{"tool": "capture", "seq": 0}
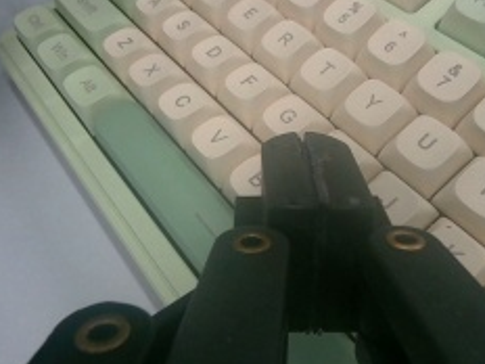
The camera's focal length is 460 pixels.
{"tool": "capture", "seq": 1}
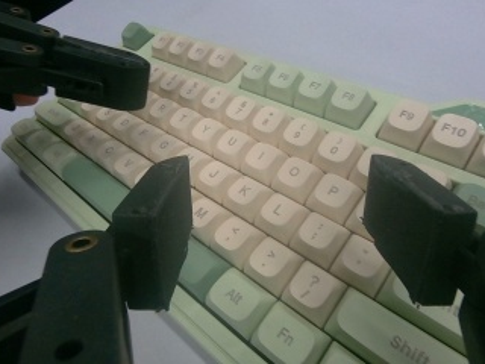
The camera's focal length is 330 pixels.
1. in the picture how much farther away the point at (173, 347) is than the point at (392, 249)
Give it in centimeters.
6.3
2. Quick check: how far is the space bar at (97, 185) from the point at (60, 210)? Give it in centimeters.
5.3
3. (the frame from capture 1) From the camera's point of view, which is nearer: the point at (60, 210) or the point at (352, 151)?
point at (352, 151)
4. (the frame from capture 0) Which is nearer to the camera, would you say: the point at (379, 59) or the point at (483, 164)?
point at (483, 164)
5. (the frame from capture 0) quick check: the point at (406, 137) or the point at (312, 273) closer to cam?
point at (312, 273)
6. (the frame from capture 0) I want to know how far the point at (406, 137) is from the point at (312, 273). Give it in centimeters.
5.6
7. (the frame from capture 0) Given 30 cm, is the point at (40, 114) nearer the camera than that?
yep
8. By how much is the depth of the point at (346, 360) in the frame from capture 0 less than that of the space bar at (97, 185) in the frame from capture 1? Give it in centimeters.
7.8
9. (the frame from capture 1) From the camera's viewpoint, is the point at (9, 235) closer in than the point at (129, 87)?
nope
